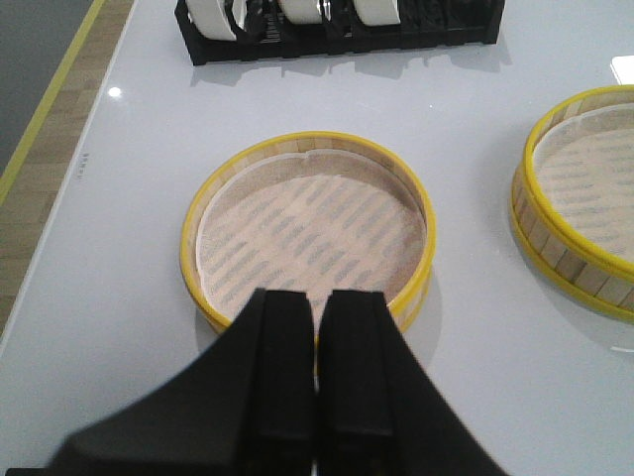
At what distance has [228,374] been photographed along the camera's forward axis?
79 millimetres

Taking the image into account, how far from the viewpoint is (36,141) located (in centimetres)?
177.5

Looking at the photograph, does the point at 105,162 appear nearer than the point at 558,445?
No

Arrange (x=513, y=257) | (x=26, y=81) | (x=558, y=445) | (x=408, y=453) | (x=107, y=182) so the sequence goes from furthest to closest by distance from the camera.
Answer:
(x=26, y=81) → (x=107, y=182) → (x=513, y=257) → (x=558, y=445) → (x=408, y=453)

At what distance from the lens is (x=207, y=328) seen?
0.443 m

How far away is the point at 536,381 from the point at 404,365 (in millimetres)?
350

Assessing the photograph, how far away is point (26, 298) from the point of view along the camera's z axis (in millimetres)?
478

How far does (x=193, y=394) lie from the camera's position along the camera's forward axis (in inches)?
2.92

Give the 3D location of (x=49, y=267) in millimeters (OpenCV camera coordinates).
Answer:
(-272, 52, 496)

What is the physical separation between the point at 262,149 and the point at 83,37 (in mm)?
2060

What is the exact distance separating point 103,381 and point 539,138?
44.5 cm

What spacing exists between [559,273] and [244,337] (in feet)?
1.274

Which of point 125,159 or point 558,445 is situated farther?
point 125,159

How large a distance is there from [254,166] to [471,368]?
0.273 m

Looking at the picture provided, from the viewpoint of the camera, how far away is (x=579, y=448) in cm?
35.4

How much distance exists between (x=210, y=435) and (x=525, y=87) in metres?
0.593

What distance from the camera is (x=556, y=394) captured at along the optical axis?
1.237 feet

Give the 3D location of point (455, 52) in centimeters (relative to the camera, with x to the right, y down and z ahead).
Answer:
(17.4, -20.8, 61.9)

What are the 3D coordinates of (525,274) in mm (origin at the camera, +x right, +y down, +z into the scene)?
(185, 52, 436)

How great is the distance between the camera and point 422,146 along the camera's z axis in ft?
1.762

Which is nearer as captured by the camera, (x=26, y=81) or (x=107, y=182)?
(x=107, y=182)

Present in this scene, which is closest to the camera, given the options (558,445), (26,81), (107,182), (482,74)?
(558,445)

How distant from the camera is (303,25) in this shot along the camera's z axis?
2.100 ft
